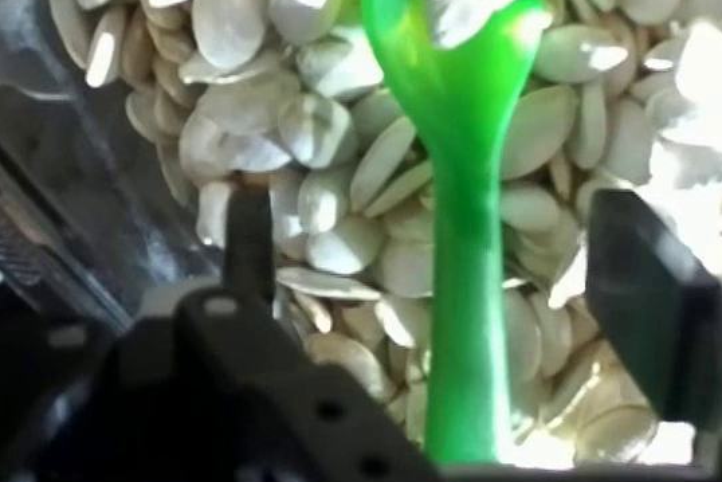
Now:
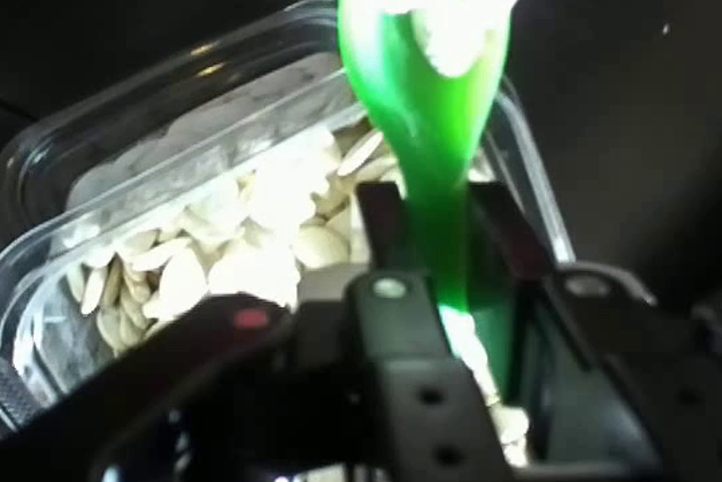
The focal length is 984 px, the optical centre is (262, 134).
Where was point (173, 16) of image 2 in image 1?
out of view
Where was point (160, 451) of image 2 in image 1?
on the gripper
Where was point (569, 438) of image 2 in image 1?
on the gripper
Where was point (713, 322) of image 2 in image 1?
on the gripper
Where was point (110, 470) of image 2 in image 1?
on the gripper
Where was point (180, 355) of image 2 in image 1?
on the gripper
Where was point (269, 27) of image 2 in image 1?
out of view
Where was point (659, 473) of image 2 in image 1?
on the gripper
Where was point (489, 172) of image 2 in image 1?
out of view
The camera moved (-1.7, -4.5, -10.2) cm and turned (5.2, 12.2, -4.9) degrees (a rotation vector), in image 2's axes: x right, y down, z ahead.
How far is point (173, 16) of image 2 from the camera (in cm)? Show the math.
Match in image 1: out of view, so can't triangulate
Estimated depth: about 27.6 cm
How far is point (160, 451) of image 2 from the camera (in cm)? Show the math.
Match in image 1: it moves with the camera, so can't triangulate
Estimated depth: about 9.8 cm
